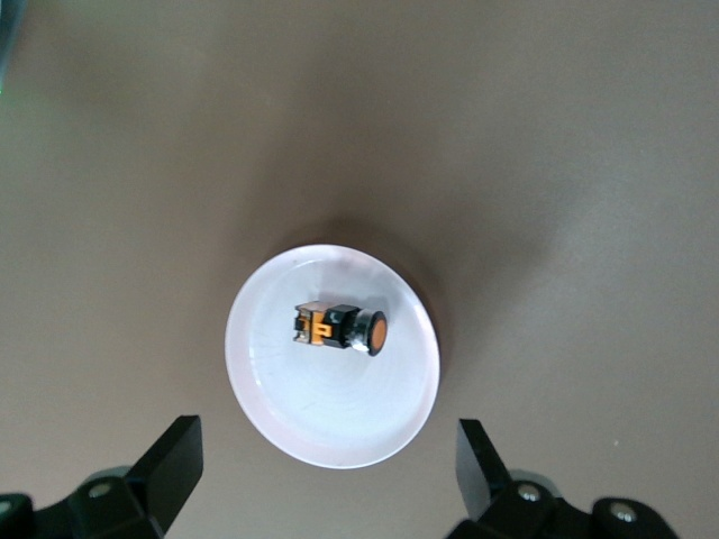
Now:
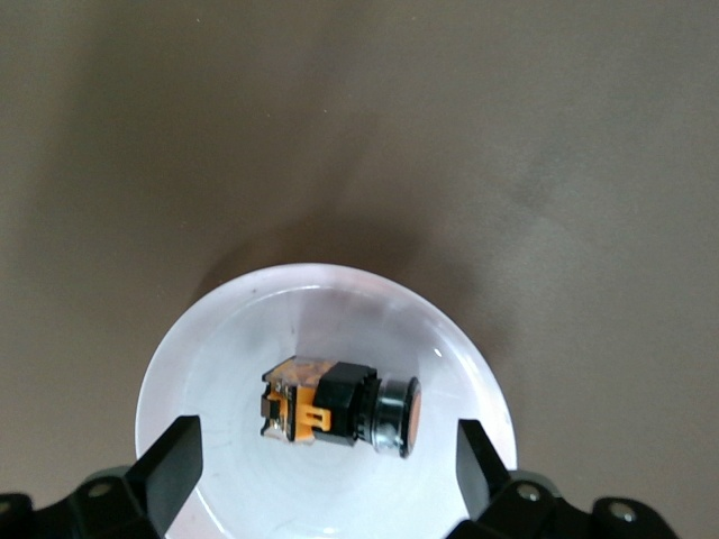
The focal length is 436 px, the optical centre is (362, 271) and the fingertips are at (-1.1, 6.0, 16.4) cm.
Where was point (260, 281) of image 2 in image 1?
[297, 254]
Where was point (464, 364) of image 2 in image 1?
[415, 309]
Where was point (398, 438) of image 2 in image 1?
[365, 341]
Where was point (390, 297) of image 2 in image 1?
[372, 267]
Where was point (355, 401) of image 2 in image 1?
[344, 321]
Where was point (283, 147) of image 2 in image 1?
[316, 176]
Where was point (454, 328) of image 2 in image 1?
[407, 287]
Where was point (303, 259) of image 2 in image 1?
[323, 242]
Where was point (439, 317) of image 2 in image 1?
[399, 280]
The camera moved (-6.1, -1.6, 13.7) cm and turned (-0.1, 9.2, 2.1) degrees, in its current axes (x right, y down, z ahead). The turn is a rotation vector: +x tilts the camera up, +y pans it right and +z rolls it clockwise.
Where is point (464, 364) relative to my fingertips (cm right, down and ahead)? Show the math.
In image 1: (415, 309)
Lens distortion: small
Corrected for the turn = (415, 309) rotated by (0.1, -9.2, -2.1) degrees = (346, 307)
Disparity in x = 346 - 464 = -118 px
Pixels from centre = 346 - 362 = -16 px
Depth = (focal length * move right - pixels from centre * move ahead) / disparity = (436 * (-6.1) - (-16) * 13.7) / (-118) = (-2659.6 - (-219.2)) / (-118) = -2440.4 / (-118) = 20.7 cm
Right of the camera = (x - centre x) * depth / focal length = (464 - 362) * 20.7 / 436 = 4.8 cm
Down from the camera = (y - centre y) * depth / focal length = (364 - 271) * 20.7 / 436 = 4.4 cm
From the fingertips = (right, down, depth) - fingertips = (4.8, 4.4, 20.7) - (-1.1, 6.0, 16.4) = (5.9, -1.6, 4.3) cm
Between the fingers? no
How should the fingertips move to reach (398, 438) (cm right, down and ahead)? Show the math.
In image 1: (365, 341)
Lens distortion: small
Corrected for the turn = (365, 341) rotated by (0.1, -9.2, -2.1) degrees = (297, 342)
Disparity in x = 297 - 398 = -101 px
Pixels from centre = 297 - 362 = -65 px
Depth = (focal length * move right - pixels from centre * move ahead) / disparity = (436 * (-6.1) - (-65) * 13.7) / (-101) = (-2659.6 - (-890.5)) / (-101) = -1769.1 / (-101) = 17.5 cm
Right of the camera = (x - centre x) * depth / focal length = (398 - 362) * 17.5 / 436 = 1.4 cm
Down from the camera = (y - centre y) * depth / focal length = (438 - 271) * 17.5 / 436 = 6.7 cm
From the fingertips = (right, down, depth) - fingertips = (1.4, 6.7, 17.5) - (-1.1, 6.0, 16.4) = (2.5, 0.7, 1.1) cm
Between the fingers? maybe
